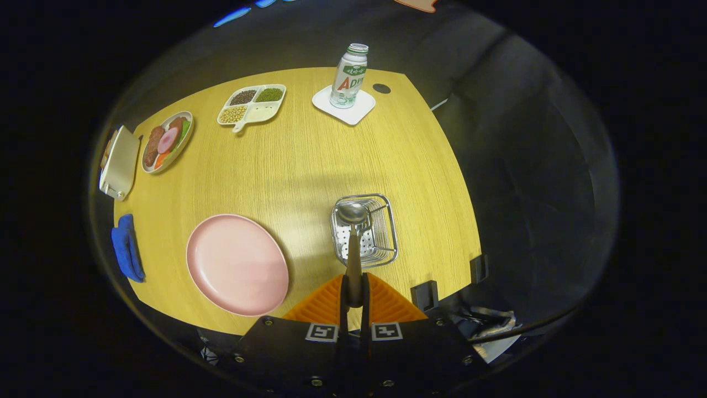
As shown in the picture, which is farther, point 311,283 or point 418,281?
point 418,281

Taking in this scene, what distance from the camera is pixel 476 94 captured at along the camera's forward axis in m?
0.419

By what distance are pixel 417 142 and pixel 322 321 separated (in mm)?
455

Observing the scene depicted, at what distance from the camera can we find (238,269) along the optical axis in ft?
0.762

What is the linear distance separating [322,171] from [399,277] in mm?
279

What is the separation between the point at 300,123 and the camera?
0.344 metres

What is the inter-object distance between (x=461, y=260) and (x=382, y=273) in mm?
210

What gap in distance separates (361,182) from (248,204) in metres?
0.220

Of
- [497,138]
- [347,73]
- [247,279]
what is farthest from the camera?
[497,138]

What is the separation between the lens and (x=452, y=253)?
354mm

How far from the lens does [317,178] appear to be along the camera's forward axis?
0.323 metres

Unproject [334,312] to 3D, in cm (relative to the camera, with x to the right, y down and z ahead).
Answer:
(-1.4, 7.1, 8.1)

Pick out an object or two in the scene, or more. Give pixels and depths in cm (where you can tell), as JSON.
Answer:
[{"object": "pink plate", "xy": [237, 264], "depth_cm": 23.4}, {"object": "blue cloth", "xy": [127, 247]}, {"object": "white coaster", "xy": [355, 114], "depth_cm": 38.1}, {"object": "spoon", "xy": [353, 232]}, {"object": "bottle", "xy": [349, 76], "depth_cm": 27.1}, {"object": "wire cutlery holder", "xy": [381, 232]}]

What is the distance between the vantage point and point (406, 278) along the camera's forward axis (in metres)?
0.313

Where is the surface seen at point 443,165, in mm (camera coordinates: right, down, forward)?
(221, -109, 416)

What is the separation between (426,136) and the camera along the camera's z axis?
430 millimetres

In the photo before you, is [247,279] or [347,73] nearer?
[247,279]

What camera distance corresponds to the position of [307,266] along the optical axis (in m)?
0.276
